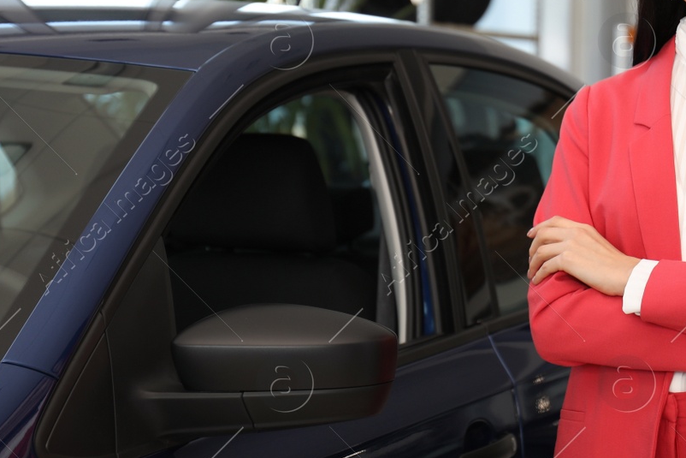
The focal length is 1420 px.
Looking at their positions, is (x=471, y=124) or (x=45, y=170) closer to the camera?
(x=45, y=170)

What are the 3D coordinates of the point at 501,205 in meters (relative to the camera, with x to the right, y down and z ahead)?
(0.24, -0.04, 2.15)

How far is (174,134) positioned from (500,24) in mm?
10795

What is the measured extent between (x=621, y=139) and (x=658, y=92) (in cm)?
7

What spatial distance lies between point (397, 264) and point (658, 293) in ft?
1.79

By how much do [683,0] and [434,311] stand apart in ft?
1.75

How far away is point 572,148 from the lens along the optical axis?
158 cm

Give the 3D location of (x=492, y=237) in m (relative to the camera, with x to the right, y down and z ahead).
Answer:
(0.22, 0.01, 2.06)

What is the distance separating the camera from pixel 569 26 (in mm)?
11628

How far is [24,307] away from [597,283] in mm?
574

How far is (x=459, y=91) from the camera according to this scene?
2.09 m

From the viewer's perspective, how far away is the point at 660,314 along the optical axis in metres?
1.41

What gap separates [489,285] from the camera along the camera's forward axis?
1982 mm

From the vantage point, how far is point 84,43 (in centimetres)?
167

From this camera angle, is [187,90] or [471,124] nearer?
[187,90]

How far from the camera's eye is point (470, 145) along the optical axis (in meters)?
2.19

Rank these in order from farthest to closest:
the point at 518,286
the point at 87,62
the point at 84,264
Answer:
the point at 518,286 > the point at 87,62 > the point at 84,264

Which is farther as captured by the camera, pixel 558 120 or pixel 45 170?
pixel 558 120

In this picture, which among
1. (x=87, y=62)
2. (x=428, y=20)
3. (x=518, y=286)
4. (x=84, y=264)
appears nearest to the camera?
(x=84, y=264)

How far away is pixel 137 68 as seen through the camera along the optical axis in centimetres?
161

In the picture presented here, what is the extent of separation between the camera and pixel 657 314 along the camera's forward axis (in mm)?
1413

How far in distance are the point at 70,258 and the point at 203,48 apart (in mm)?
362

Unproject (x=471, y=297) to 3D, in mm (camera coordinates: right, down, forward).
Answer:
(176, 93, 1931)
